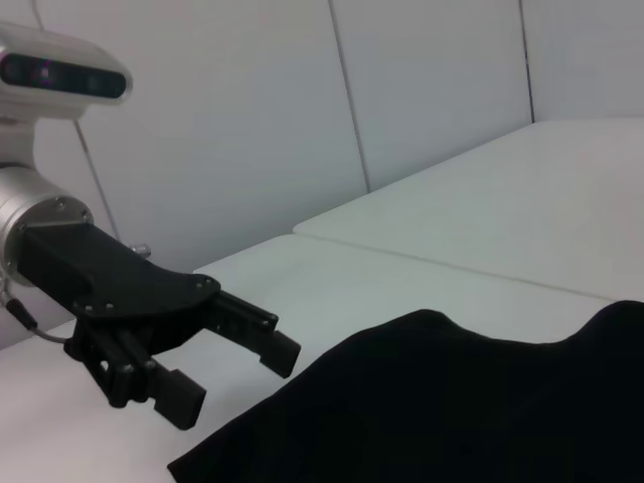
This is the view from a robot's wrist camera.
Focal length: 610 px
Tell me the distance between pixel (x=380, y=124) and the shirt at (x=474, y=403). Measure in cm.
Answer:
Roughly 69.8 cm.
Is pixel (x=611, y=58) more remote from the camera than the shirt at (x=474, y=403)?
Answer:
Yes
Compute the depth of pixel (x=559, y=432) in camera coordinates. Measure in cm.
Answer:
The depth is 35.5 cm.
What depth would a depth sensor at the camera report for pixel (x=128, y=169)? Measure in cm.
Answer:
Depth: 81.9 cm.
